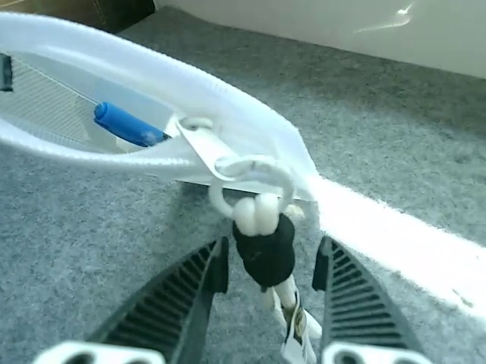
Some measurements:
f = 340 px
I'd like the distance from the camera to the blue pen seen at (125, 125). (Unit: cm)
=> 18.7 cm
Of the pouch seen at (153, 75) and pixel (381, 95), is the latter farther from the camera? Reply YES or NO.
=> YES
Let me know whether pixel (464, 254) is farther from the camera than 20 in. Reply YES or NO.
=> NO
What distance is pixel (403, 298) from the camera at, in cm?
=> 21.7 cm
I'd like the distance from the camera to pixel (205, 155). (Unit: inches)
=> 3.8 in
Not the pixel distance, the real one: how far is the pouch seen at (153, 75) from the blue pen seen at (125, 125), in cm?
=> 9.3 cm
